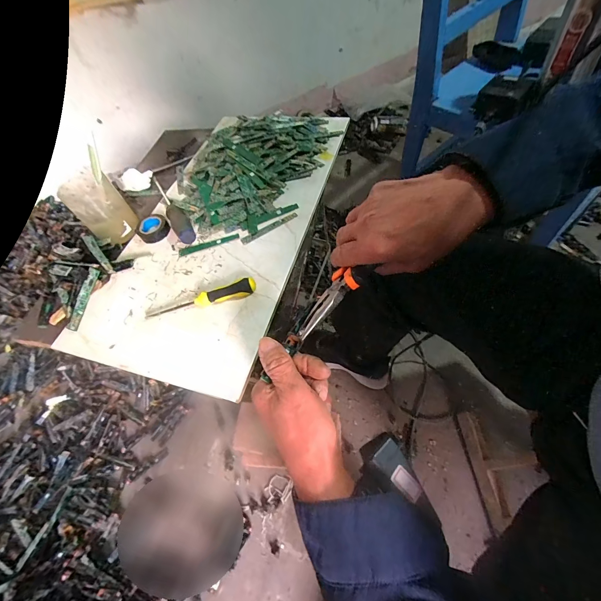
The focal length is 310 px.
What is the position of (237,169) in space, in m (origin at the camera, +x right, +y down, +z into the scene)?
(-0.104, -0.217, 0.518)

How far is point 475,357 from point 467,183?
283mm

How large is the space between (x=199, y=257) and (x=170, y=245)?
0.060 m

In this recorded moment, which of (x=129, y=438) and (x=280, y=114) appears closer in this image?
(x=280, y=114)

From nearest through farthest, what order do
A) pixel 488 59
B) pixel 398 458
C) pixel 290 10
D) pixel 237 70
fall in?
pixel 398 458
pixel 488 59
pixel 290 10
pixel 237 70

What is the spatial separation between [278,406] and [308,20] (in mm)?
1272

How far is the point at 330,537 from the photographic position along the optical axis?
199 millimetres

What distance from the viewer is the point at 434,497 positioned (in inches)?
24.89

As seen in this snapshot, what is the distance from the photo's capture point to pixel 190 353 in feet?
1.310

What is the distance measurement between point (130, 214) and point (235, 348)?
12.17 inches

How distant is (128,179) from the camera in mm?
597

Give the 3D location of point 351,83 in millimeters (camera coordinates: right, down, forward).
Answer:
(180, -756, 1092)

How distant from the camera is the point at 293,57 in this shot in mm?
1170

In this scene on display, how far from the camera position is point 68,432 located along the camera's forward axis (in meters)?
0.774

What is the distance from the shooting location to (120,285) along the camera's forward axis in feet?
1.552

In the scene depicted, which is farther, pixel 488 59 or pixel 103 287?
pixel 488 59

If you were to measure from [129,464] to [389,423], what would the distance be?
619mm

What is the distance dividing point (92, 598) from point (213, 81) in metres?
1.421

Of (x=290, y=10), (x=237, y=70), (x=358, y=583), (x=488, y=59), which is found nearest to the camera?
(x=358, y=583)

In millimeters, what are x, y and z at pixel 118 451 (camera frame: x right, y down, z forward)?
(-440, 365, 757)

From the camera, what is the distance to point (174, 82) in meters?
1.050

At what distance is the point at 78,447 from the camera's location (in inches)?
29.82

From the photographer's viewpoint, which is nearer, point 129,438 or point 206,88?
point 129,438
